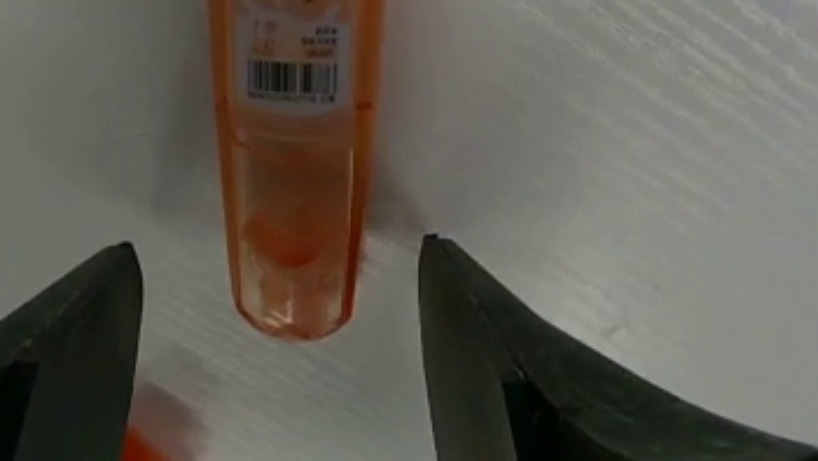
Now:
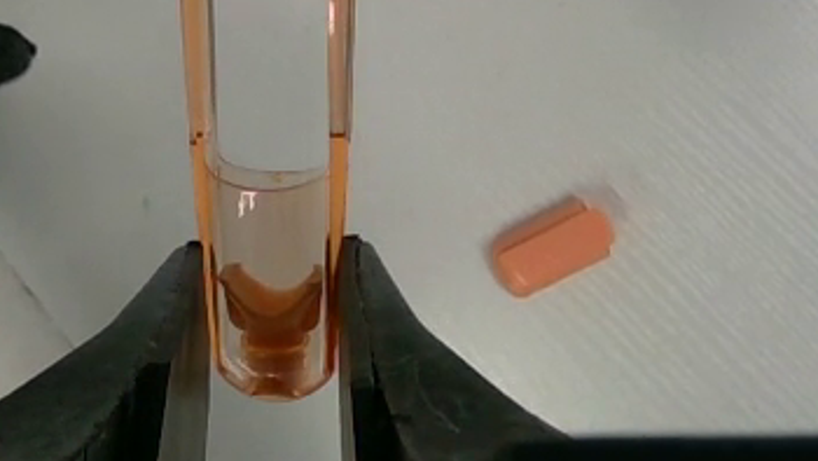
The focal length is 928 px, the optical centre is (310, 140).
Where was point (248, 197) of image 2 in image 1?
moved
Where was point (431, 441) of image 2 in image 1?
on the gripper
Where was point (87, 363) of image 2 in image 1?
on the gripper
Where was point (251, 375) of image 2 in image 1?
moved
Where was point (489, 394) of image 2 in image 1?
on the gripper
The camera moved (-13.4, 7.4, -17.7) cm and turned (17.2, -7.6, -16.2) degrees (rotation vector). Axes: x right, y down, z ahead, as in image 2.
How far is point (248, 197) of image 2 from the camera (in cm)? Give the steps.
In image 1: it moved, so can't triangulate
Depth: about 14.5 cm
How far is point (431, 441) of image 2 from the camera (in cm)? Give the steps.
In image 1: it moves with the camera, so can't triangulate
Depth: about 7.2 cm
